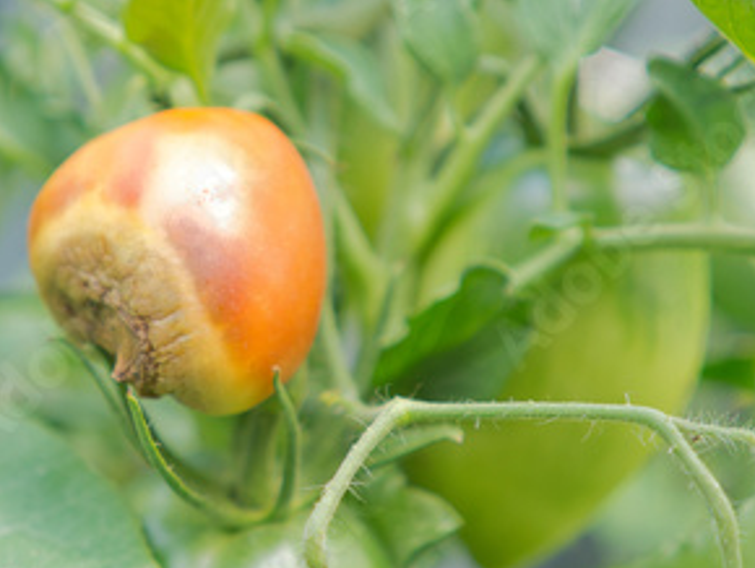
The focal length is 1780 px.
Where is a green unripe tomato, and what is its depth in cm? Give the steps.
Location: (568, 363)
Opposite edges: (506, 566), (631, 175)
Apparent span = √((631 - 506)² + (566 - 175)²) = 410 px
Real span ≈ 6.6 cm
Distance = focal length · real span / apparent span = 1780 · 6.6 / 410 = 28.7 cm
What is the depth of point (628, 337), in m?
0.284
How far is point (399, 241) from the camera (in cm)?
28.9
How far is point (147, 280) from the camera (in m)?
0.234
